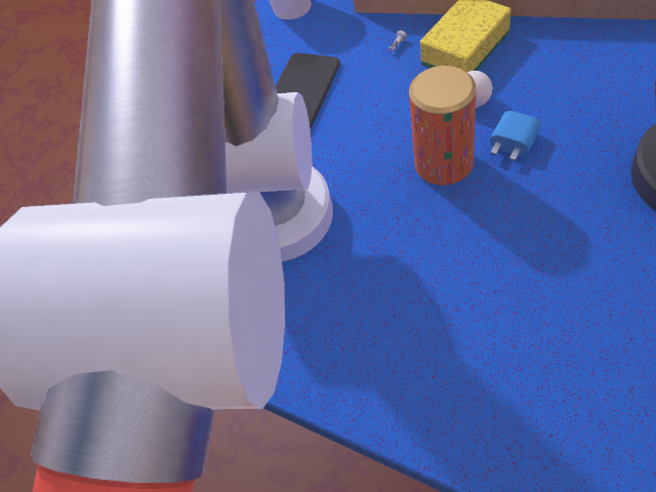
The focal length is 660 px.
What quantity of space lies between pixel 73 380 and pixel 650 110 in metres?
0.710

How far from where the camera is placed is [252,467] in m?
1.490

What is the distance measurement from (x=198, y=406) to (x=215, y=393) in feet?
0.061

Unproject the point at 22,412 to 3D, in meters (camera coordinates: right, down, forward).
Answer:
(-0.768, 0.418, 1.658)

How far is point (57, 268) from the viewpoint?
256 millimetres

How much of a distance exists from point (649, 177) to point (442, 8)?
376 millimetres

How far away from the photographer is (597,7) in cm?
83.2

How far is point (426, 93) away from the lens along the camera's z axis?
2.142 feet

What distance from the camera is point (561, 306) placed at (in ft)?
2.100

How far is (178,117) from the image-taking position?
30.5 centimetres

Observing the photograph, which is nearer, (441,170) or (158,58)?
(158,58)

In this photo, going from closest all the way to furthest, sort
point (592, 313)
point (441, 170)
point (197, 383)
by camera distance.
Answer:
1. point (197, 383)
2. point (592, 313)
3. point (441, 170)

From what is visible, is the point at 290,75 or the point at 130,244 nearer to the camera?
the point at 130,244

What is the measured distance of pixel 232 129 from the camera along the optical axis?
1.936 ft

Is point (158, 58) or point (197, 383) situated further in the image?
point (158, 58)

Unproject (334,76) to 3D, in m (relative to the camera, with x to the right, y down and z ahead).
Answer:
(0.009, -0.221, 0.859)

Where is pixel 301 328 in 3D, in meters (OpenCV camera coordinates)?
(-0.027, 0.084, 0.672)

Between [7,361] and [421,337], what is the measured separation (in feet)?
1.461

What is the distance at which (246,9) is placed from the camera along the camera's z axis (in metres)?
0.526

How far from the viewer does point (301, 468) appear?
147.2 cm

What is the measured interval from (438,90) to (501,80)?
0.198m

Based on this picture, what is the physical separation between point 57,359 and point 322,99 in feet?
2.064

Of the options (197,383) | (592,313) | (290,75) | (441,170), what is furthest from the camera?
(290,75)
